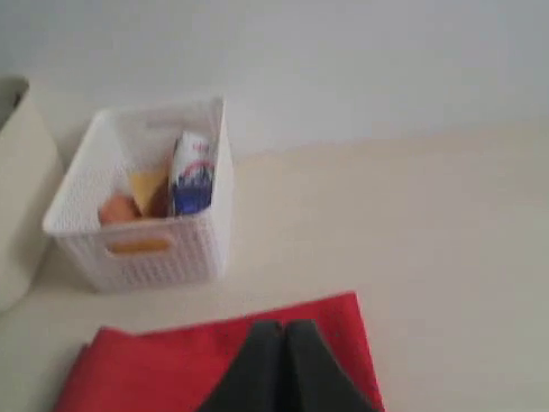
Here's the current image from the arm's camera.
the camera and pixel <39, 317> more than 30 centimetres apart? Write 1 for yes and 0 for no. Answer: 1
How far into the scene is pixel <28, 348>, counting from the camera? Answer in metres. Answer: 0.469 metres
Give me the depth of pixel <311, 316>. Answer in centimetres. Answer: 45.1 centimetres
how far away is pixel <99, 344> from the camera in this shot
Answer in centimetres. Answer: 45.7 centimetres
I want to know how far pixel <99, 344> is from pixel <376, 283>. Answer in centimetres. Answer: 23.6 centimetres
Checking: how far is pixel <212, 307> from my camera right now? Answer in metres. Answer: 0.477 metres
